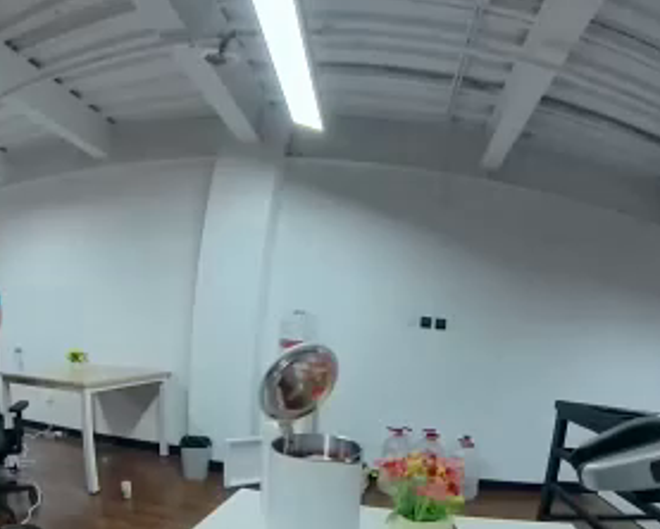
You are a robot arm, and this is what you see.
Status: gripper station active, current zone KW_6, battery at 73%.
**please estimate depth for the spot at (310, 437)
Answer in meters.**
0.50 meters

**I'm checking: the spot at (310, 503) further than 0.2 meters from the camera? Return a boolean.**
true

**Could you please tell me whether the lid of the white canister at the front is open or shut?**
The lid of the white canister is open.

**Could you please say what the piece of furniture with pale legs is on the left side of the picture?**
It is a table with a light-coloured top.

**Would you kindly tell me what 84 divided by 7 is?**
84 divided by 7 is 12.

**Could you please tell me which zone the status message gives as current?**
The current zone is KW_6.

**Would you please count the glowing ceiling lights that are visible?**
There is one glowing ceiling light visible.

